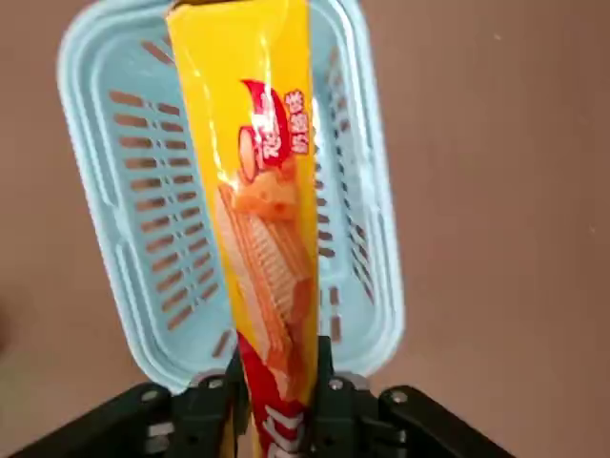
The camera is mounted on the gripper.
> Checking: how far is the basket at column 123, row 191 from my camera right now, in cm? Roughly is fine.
31 cm
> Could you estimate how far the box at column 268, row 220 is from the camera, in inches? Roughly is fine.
3 in
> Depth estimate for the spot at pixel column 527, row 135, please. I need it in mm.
432 mm
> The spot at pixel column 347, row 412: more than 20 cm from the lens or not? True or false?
False
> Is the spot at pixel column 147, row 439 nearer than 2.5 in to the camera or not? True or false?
False
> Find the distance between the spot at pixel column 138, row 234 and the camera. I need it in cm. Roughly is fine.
32 cm
